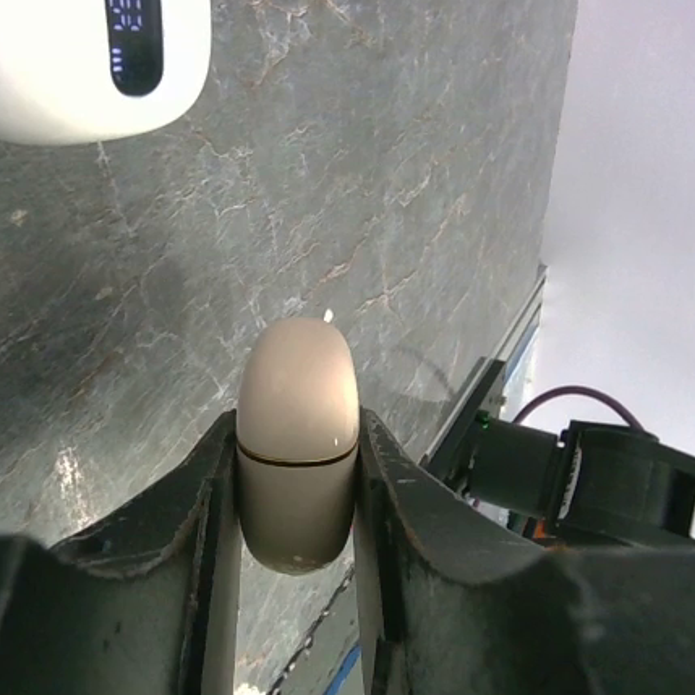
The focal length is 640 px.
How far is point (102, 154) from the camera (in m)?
0.126
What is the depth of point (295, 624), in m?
0.272
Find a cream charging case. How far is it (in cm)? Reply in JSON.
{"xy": [51, 51], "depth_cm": 8.5}
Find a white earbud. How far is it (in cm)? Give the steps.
Position in the image: (300, 399)
Opposite edges: (298, 319), (298, 572)
Size in the image = 572 − 319 = 253 px
Physical size ≈ 4.8 cm
Depth = focal length × physical size ÷ size in the image = 640 × 4.8 ÷ 253 = 12.1 cm
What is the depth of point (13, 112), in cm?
8.8
